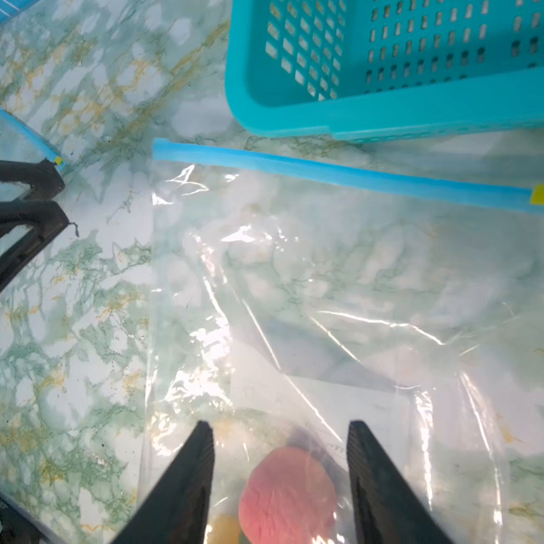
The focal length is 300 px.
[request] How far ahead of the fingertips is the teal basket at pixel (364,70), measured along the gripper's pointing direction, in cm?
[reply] approximately 20.5 cm
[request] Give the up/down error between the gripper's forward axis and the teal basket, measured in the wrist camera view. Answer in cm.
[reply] up 10.8 cm
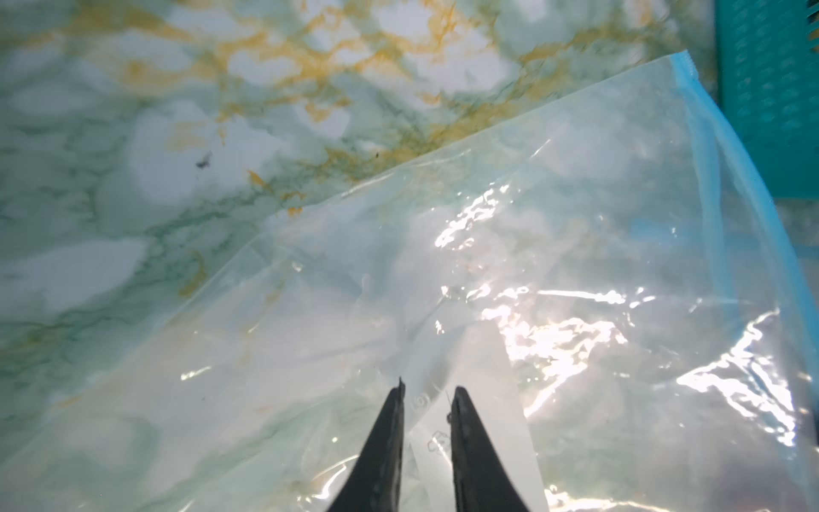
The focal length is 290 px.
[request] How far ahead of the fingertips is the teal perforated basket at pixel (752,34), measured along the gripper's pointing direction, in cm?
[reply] approximately 22.1 cm
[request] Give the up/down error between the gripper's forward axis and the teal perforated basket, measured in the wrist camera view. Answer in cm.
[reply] up 12.4 cm
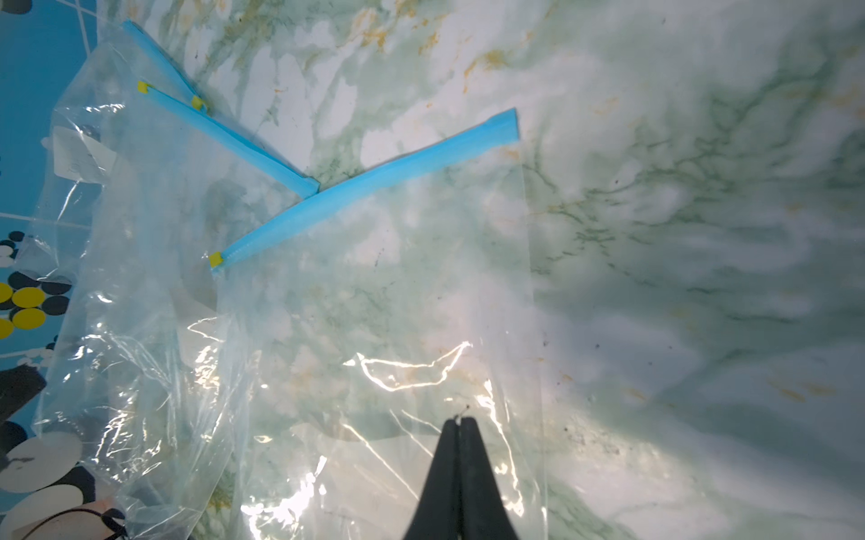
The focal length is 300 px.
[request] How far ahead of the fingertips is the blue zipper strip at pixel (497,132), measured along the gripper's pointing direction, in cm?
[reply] approximately 8.7 cm
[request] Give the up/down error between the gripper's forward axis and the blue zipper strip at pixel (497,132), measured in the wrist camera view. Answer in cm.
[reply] up 7.7 cm
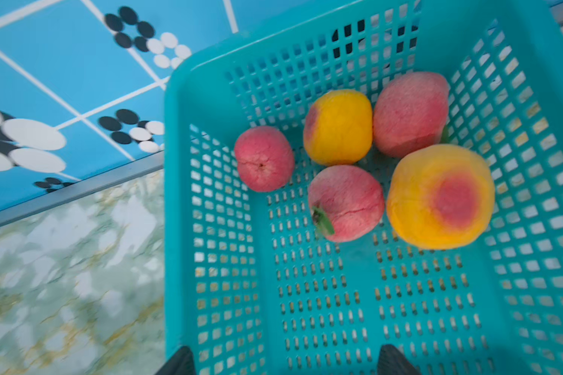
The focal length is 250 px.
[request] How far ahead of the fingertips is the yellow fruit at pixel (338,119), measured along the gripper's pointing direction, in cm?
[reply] approximately 16.3 cm
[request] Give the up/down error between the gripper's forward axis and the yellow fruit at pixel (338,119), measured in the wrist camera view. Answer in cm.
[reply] up 6.0 cm
